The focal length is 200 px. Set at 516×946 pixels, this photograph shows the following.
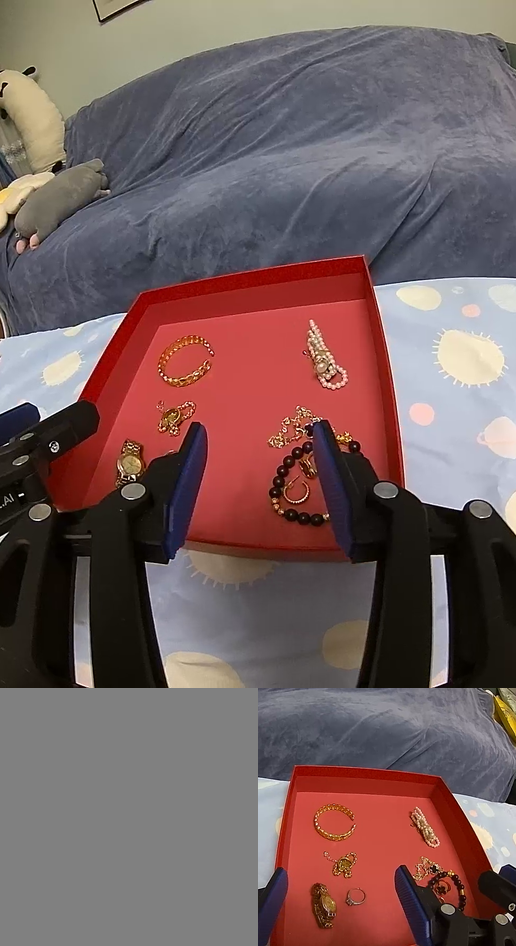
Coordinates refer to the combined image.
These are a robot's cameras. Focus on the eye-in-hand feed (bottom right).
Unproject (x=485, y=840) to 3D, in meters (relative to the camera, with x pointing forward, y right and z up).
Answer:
(0.339, 0.188, -0.041)

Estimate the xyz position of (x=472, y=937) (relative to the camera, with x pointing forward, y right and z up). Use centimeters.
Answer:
(7.1, 4.1, -5.1)

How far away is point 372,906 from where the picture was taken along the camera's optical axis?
200mm

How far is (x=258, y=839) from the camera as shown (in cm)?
20.6

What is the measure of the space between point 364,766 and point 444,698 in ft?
2.472

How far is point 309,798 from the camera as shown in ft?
0.920

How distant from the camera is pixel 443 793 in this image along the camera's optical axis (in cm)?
32.4

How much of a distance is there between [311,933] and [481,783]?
1006 mm

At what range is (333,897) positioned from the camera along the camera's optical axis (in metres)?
0.193

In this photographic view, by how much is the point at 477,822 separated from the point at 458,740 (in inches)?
23.09

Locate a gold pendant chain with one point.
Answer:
(343, 864)

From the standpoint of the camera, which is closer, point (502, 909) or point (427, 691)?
point (502, 909)

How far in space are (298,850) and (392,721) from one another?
65.1 cm

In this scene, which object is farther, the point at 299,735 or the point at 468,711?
the point at 468,711

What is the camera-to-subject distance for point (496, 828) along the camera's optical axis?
1.243ft

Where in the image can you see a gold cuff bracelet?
(335, 822)

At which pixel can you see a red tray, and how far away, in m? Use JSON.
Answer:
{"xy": [360, 775], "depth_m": 0.295}

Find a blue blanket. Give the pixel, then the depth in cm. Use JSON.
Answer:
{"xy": [325, 701], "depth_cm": 65.4}

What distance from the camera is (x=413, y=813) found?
0.307m

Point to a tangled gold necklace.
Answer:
(429, 870)

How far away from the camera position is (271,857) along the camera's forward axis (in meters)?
0.196

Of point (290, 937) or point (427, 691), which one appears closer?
point (290, 937)

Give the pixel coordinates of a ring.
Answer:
(356,897)
